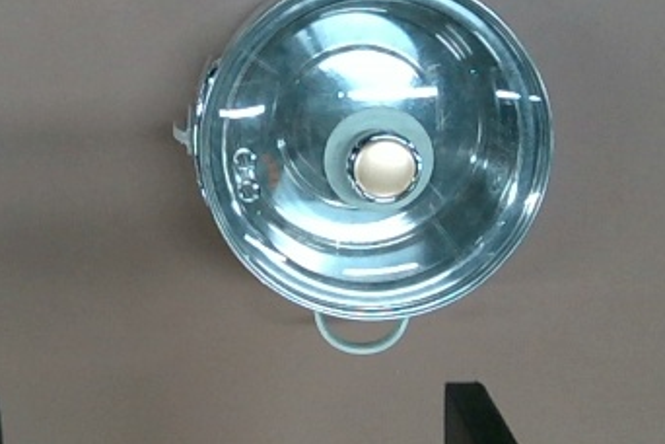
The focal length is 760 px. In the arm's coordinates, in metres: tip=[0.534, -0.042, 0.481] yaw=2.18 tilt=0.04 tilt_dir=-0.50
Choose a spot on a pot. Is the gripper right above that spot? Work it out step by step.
Pot: pixel (366, 135)
Where the gripper would land: (272, 127)
Error right in the picture ≈ 0.062 m
Error up in the picture ≈ 0.010 m
Picture right, in the arm's axes = (cos(yaw), sin(yaw)) = (cos(2.18), sin(2.18)) = (-0.572, 0.820)
Picture up, in the arm's axes = (-sin(yaw), cos(yaw)) = (-0.820, -0.572)
Move = error right × picture right + error up × picture up = 0.062 × (-0.572, 0.820) + 0.010 × (-0.820, -0.572) = (-0.044, 0.045) m
Goal = tip + move = (0.534, -0.042) + (-0.044, 0.045) = (0.490, 0.003) m
Length of the move = √((-0.044)² + 0.045²) = 0.063 m
Lined up (within 0.02 m)? 0.063 ≥ 0.02, so no
